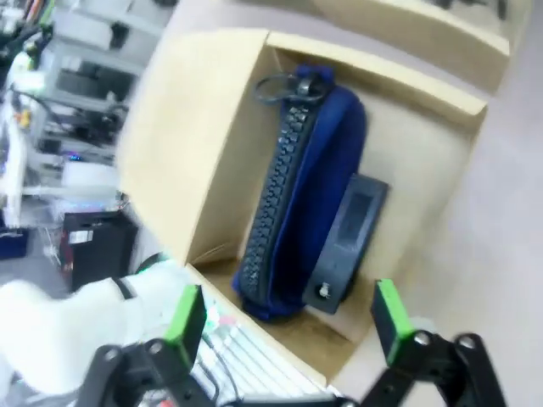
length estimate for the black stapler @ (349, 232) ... 12.5 cm
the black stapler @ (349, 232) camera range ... 25.6 cm
